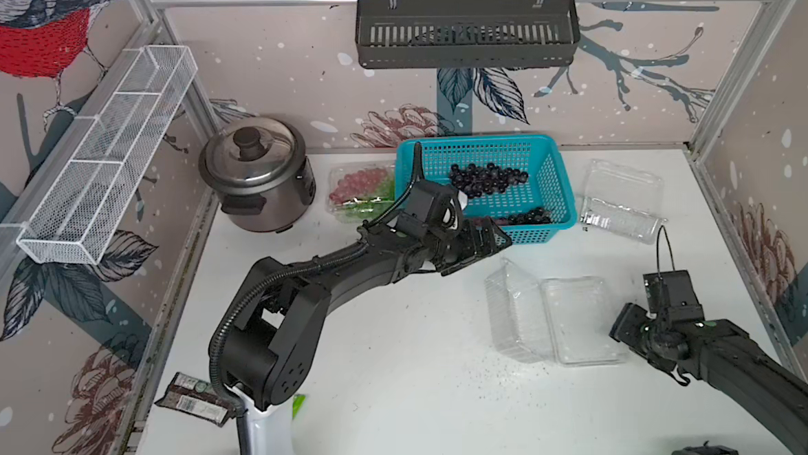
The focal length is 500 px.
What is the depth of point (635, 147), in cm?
127.1
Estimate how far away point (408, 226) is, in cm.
75.8
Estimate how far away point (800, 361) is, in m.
0.94
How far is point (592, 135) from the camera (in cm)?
126.0
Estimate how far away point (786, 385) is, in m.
0.52
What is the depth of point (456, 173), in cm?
114.0
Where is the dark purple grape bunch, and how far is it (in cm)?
(474, 181), 112.9 cm
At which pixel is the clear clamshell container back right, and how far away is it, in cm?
(623, 202), 113.4 cm
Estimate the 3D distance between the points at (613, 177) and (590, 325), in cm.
38.7
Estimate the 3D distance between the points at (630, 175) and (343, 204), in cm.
67.4
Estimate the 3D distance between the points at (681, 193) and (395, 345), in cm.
72.8
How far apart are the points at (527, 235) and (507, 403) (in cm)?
32.0
